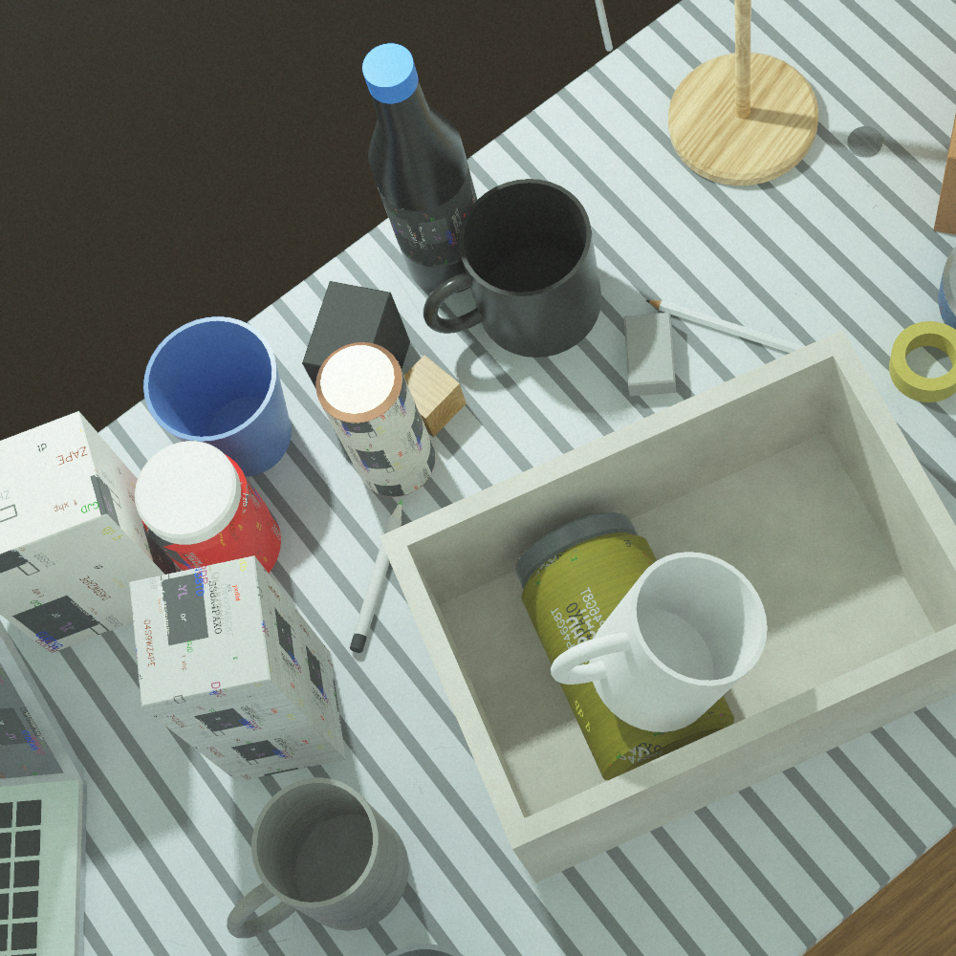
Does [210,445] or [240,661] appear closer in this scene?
[240,661]

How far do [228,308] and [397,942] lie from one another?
0.93m

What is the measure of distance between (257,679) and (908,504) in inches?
15.18

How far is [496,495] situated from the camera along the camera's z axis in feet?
3.40

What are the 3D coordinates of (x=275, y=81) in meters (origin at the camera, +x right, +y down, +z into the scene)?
(-0.185, -0.363, 1.613)

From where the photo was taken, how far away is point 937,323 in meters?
1.15

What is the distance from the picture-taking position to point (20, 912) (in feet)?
3.58

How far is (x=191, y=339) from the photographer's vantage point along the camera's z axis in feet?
3.76

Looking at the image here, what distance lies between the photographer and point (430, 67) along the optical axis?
5.744ft

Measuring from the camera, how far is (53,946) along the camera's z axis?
1.08 metres

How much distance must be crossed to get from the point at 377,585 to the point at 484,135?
2.907ft

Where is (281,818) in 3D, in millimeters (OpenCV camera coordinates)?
(-115, 200, 1033)

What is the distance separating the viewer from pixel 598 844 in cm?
104.3

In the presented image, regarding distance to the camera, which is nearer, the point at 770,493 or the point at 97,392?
the point at 770,493

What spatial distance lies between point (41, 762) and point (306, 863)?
179 millimetres

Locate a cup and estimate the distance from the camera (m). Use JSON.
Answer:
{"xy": [221, 391], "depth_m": 1.199}

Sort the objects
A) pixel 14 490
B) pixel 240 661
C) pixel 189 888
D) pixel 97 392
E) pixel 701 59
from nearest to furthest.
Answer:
pixel 240 661 → pixel 14 490 → pixel 189 888 → pixel 701 59 → pixel 97 392

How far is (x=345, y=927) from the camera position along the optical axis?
3.482 feet
